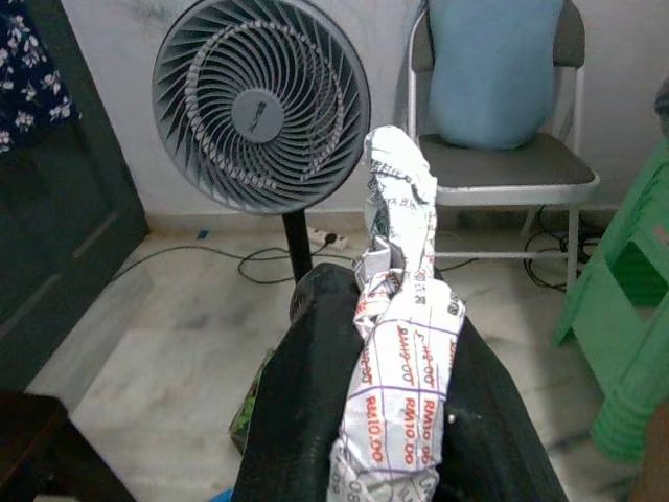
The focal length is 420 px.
**Question:** Along the viewing direction, how far away is the spot at (465,19)? Answer in a sentence.
**Answer:** The estimated depth of the spot at (465,19) from the camera is 932 mm.

**Question:** Let me know the depth of the spot at (308,31). Answer in a sentence.
**Answer:** Relative to the camera, the spot at (308,31) sits at a depth of 462 mm.

**Question:** Say the depth of the spot at (386,173). Answer in a sentence.
**Answer:** Seen from the camera, the spot at (386,173) lies at a depth of 81 mm.

**Question:** From the spot at (465,19), how far is the spot at (417,223)? Answer in a sentence.
**Answer:** The distance from the spot at (465,19) to the spot at (417,223) is 1031 mm.

**Question:** Compute the depth of the spot at (417,223) in camera coordinates. Answer in a sentence.
**Answer:** From the lens, the spot at (417,223) is about 73 mm away.

**Question:** What distance separates the spot at (386,173) from the spot at (480,64)? Answer in a sentence.
**Answer:** A string stretched from the spot at (386,173) to the spot at (480,64) would measure 1004 mm.

**Question:** Is the spot at (480,64) in excess of 750 mm from the lens?
**Answer:** Yes.

